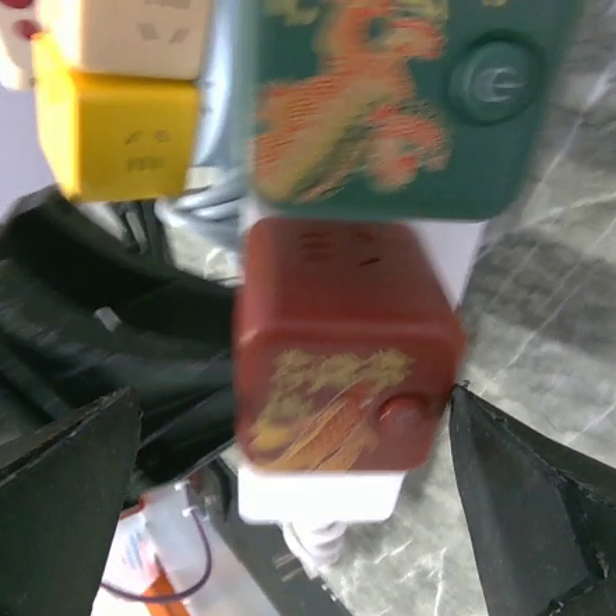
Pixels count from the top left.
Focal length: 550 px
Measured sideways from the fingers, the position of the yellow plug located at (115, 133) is 8.5 cm left.
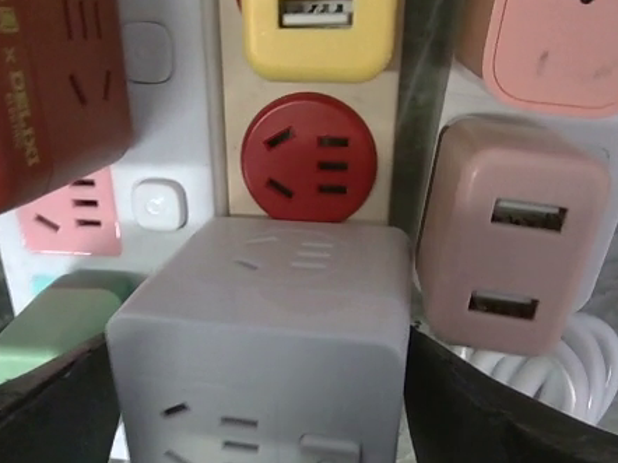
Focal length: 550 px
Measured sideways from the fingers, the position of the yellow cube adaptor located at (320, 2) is 1.2 cm right.
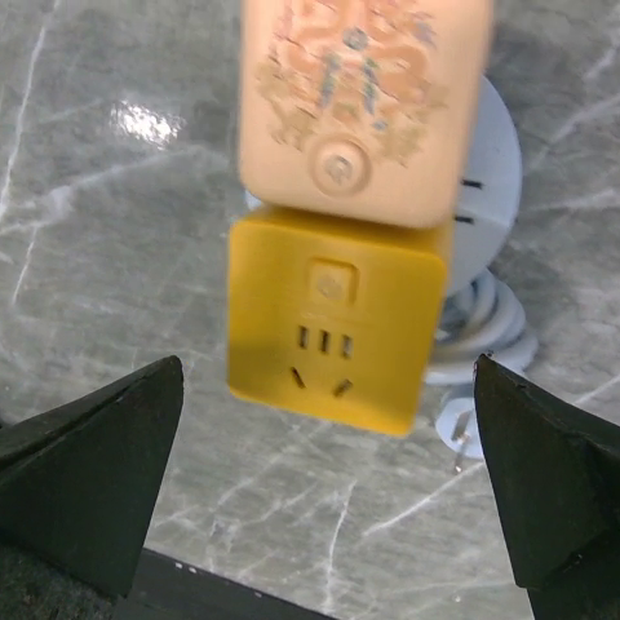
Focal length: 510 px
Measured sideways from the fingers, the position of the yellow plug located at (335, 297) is 0.3 cm right.
